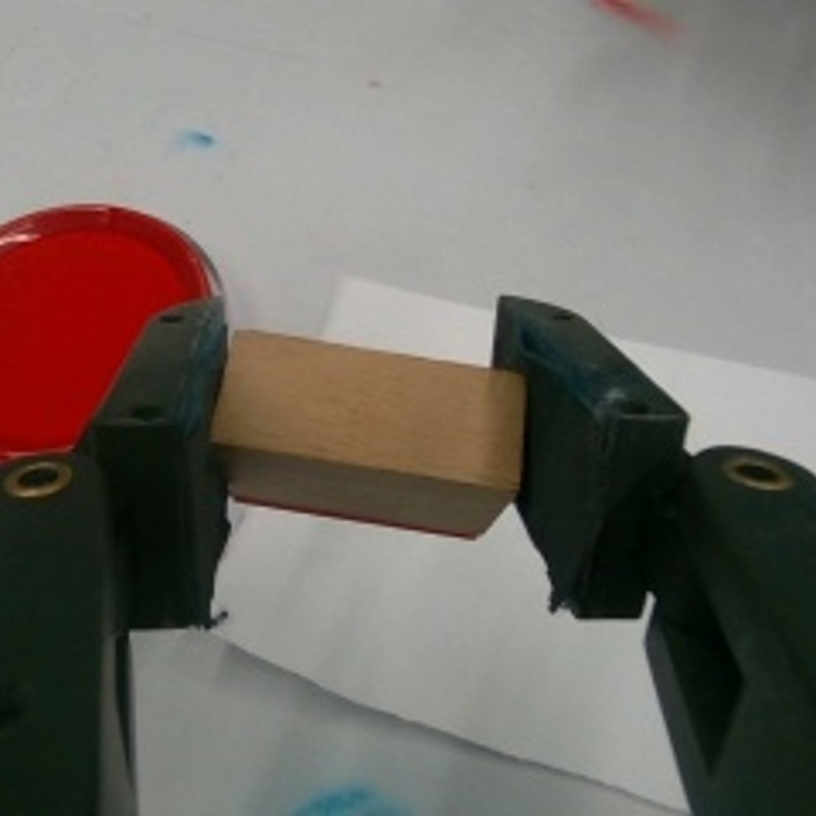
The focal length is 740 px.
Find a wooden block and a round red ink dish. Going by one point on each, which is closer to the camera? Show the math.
Wooden block: pixel (365, 433), depth ≈ 8.9 cm
Round red ink dish: pixel (35, 311), depth ≈ 18.2 cm
Compare the depths: 8.9 < 18.2
Closer to the camera: wooden block
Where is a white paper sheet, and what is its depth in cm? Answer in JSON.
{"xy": [399, 617], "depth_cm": 15.3}
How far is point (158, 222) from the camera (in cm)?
19.2
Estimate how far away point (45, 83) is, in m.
0.24
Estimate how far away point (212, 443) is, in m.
0.09
